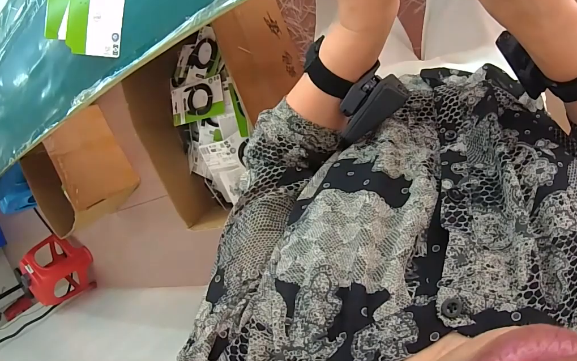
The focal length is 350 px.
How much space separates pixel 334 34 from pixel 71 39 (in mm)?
482

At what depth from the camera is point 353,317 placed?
7.61 inches

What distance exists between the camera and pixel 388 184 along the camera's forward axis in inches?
10.15

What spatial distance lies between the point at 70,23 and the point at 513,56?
642 mm

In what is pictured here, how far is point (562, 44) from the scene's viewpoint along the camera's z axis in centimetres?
16.6

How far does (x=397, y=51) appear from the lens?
50.5cm

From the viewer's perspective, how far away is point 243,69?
745mm

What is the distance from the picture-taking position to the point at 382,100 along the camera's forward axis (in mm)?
287

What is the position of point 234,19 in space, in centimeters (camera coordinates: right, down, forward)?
(-14.1, -38.1, 77.3)

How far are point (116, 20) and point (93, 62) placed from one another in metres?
0.10

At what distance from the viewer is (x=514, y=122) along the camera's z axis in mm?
261

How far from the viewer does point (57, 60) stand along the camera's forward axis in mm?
568

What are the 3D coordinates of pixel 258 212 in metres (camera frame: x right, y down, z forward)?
(-0.027, 0.029, 0.307)

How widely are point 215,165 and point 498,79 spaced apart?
712 millimetres

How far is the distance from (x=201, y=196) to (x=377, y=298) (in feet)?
2.71

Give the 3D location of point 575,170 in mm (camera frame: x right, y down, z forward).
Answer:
(217, 5, 200)

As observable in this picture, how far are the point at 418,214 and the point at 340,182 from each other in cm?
7.3

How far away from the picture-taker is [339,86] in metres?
0.30
